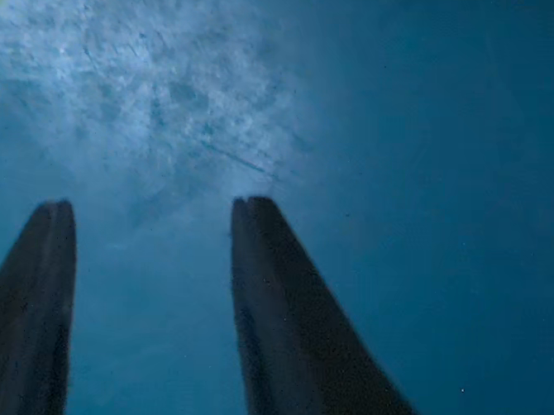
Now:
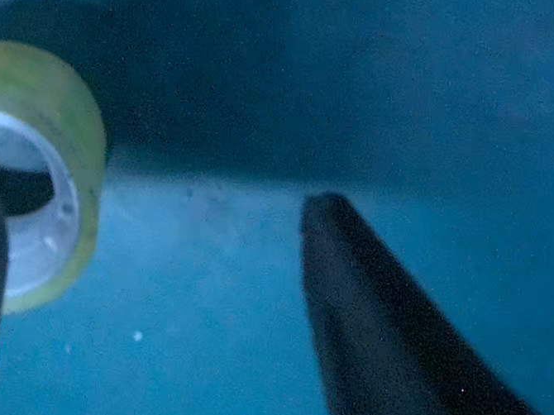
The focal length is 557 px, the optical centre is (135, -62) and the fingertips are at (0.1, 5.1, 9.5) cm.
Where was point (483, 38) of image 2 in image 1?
[548, 199]
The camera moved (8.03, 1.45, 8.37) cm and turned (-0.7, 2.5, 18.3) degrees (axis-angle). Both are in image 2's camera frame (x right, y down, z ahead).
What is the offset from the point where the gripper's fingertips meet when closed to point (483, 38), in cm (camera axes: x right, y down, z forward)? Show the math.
Same point in image 1: (548, 199)
Lens distortion: small
Corrected for the turn = (548, 199) rotated by (0.7, -2.5, -18.3) degrees = (567, 49)
Shift in x = 567 − 483 = 84 px
Pixels from centre = 567 − 135 = 432 px
Depth = (focal length × move right − pixels from centre × move ahead) ÷ shift = (557 × 8.03 − 432 × 8.37) ÷ 84 = (4472.71 − 3615.84) ÷ 84 = 856.87 ÷ 84 = 10.2 cm
Right of the camera = (x − centre x) × depth ÷ focal length = (483 − 135) × 10.2 ÷ 557 = 6.4 cm
Down from the camera = (y − centre y) × depth ÷ focal length = (38 − (-62)) × 10.2 ÷ 557 = 1.8 cm
Offset = (right, down, depth) − fingertips = (6.4, 1.8, 10.2) − (0.1, 5.1, 9.5) = (6.3, -3.3, 0.7) cm
If I closed now, would that point be between the fingertips? no
